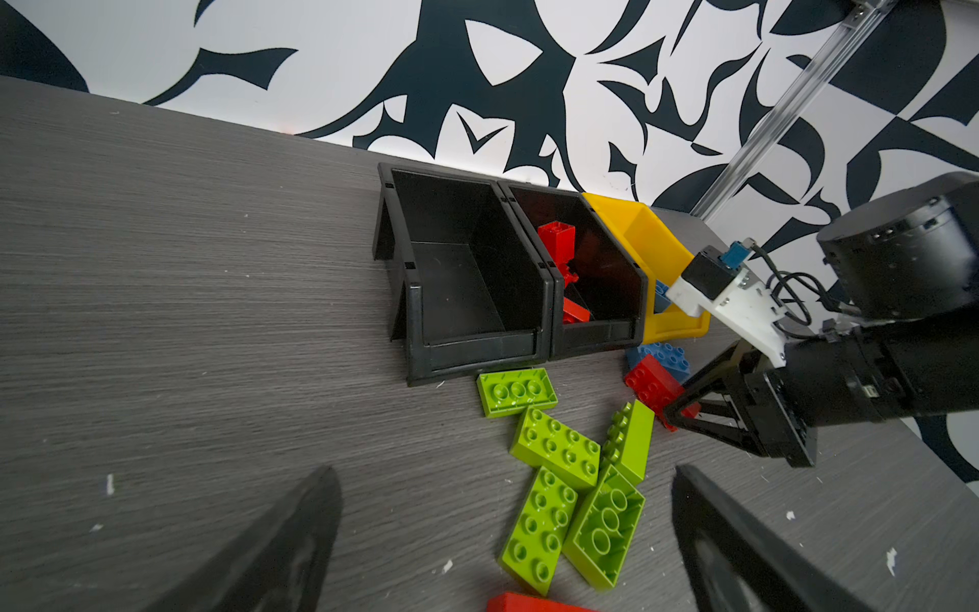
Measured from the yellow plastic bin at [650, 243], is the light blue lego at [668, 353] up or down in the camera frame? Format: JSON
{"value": "down"}
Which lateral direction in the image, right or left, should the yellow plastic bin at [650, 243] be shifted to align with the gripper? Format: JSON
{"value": "left"}
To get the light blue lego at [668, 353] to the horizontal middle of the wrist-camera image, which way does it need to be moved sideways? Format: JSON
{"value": "left"}
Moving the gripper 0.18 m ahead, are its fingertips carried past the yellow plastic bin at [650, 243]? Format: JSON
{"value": false}
